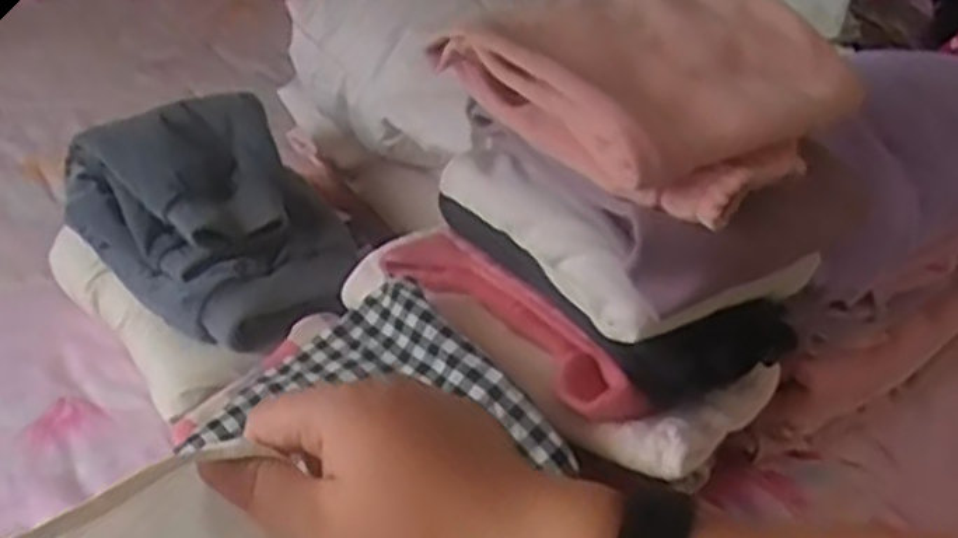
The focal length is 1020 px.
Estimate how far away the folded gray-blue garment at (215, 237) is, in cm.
89.3
